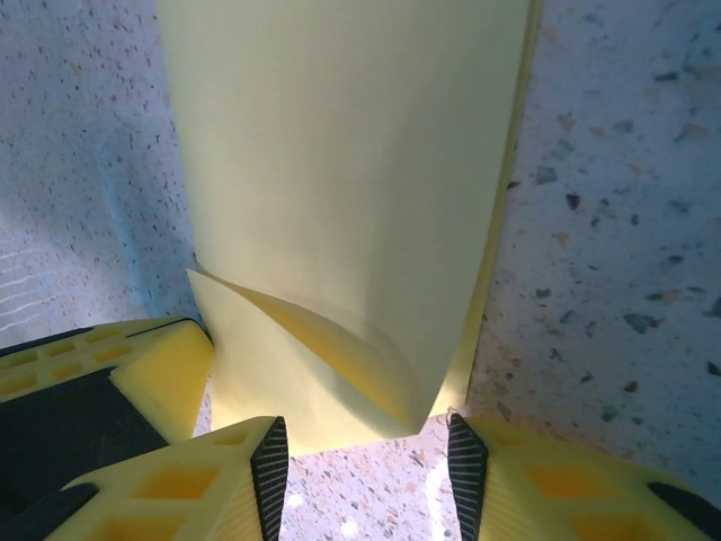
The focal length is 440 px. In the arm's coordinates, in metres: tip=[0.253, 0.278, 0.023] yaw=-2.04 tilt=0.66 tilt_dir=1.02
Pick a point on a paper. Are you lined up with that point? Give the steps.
Paper: at (344, 126)
Where the gripper would land, going straight down: (400, 408)
Error right in the picture ≈ -0.016 m
Error up in the picture ≈ 0.060 m
Picture right, in the arm's axes = (cos(yaw), sin(yaw)) = (cos(-2.04), sin(-2.04)) = (-0.452, -0.892)
Picture up, in the arm's axes = (-sin(yaw), cos(yaw)) = (0.892, -0.452)
Move = error right * picture right + error up * picture up = -0.016 * (-0.452, -0.892) + 0.060 * (0.892, -0.452) = (0.061, -0.013) m
Target = tip + move = (0.253, 0.278) + (0.061, -0.013) = (0.314, 0.265) m
Length of the move = sqrt(0.061^2 + (-0.013)^2) = 0.062 m
Lined up (within 0.02 m)? 0.062 >= 0.02, so no
